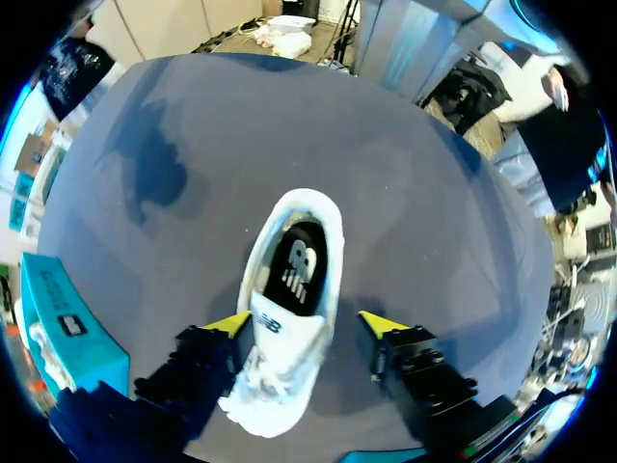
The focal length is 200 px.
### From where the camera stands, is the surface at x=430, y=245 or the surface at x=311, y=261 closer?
the surface at x=311, y=261

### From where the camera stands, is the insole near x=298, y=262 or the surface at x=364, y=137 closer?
the insole near x=298, y=262

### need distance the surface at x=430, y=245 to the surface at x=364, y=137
190 mm

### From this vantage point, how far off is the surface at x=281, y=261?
204 mm

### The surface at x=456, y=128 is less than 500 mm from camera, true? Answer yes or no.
no

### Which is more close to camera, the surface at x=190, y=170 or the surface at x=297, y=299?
the surface at x=297, y=299

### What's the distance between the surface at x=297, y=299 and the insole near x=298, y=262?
37 mm

